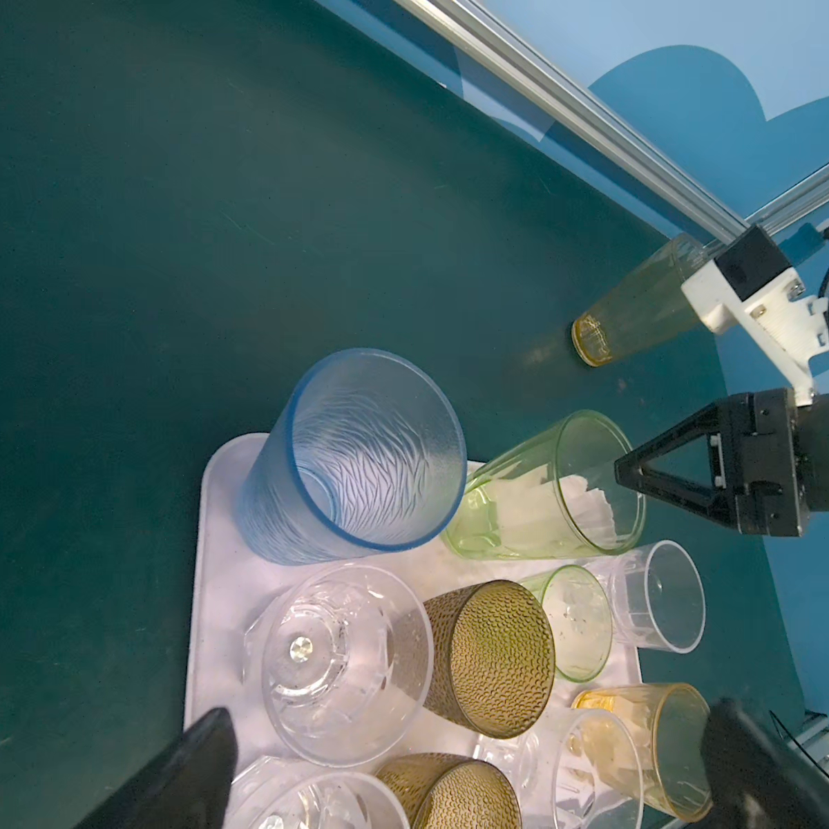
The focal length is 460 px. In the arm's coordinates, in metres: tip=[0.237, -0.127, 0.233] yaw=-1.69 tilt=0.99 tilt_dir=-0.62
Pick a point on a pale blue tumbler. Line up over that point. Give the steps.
Pale blue tumbler: at (301, 519)
Spot straight below the gripper: (234, 677)
Offset right in the picture ≈ -0.009 m (as if seen from straight overhead; perspective puts the point's pixel right of the landing spot)
Offset up in the picture ≈ 0.057 m
Picture right, in the arm's axes = (cos(yaw), sin(yaw)) = (cos(-1.69), sin(-1.69)) = (-0.119, -0.993)
Picture up, in the arm's axes = (-sin(yaw), cos(yaw)) = (0.993, -0.119)
Move = offset right × picture right + offset up × picture up = -0.009 × (-0.119, -0.993) + 0.057 × (0.993, -0.119) = (0.058, 0.002) m
Goal = tip + move = (0.237, -0.127) + (0.058, 0.002) = (0.295, -0.125) m
Length of the move = √(0.058² + 0.002²) = 0.058 m
Already lined up (within 0.02 m)? 0.058 ≥ 0.02, so no
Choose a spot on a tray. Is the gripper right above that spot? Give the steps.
Tray: at (237, 579)
Spot straight below the gripper: (234, 677)
Offset right in the picture ≈ -0.007 m
Offset up in the picture ≈ 0.049 m
Picture right, in the arm's axes = (cos(yaw), sin(yaw)) = (cos(-1.69), sin(-1.69)) = (-0.119, -0.993)
Picture up, in the arm's axes = (-sin(yaw), cos(yaw)) = (0.993, -0.119)
Move = offset right × picture right + offset up × picture up = -0.007 × (-0.119, -0.993) + 0.049 × (0.993, -0.119) = (0.049, 0.001) m
Goal = tip + move = (0.237, -0.127) + (0.049, 0.001) = (0.286, -0.126) m
Length of the move = √(0.049² + 0.001²) = 0.049 m
Lined up (within 0.02 m)? 0.049 ≥ 0.02, so no
